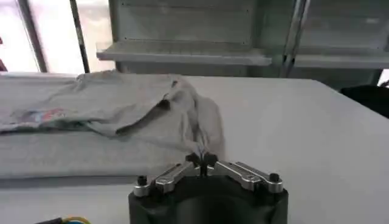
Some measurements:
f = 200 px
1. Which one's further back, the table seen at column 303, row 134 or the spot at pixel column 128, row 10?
the spot at pixel column 128, row 10
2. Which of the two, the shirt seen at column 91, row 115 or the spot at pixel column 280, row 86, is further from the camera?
the spot at pixel column 280, row 86
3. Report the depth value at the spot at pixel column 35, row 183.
around 204 mm
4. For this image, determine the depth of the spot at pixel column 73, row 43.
around 1549 mm
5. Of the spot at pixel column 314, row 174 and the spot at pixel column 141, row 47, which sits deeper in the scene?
the spot at pixel column 141, row 47
